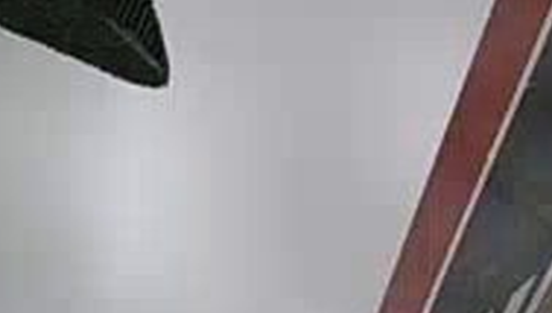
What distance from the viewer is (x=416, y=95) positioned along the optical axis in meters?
0.463

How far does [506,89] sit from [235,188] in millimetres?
2672

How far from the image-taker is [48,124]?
0.876 feet

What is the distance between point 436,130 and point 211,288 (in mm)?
232

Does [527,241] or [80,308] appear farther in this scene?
[527,241]

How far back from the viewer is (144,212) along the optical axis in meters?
0.325

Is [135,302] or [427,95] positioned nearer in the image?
[135,302]

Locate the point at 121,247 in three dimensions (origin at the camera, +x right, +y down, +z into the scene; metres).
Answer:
(-0.073, 0.045, 0.326)

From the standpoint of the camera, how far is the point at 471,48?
0.488m

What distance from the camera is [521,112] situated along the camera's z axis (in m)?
3.103

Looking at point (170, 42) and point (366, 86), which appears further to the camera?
point (366, 86)

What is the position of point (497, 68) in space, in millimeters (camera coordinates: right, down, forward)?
(941, -381, 2619)

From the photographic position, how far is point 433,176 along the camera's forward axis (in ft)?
8.757

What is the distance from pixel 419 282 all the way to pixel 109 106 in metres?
3.051

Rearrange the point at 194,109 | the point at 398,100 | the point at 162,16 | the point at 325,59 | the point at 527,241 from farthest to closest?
the point at 527,241 → the point at 398,100 → the point at 325,59 → the point at 194,109 → the point at 162,16

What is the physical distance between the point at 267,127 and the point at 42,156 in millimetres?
124

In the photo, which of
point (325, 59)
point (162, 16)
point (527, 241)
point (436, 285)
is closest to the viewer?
point (162, 16)

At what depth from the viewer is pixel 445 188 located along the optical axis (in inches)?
111.47

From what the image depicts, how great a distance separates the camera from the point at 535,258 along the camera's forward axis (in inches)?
193.61

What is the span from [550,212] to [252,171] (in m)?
4.730

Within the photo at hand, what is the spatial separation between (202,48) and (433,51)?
0.205m

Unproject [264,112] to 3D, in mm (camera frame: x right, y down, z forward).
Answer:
(-5, -23, 352)

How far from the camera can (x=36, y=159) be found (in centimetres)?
27.1
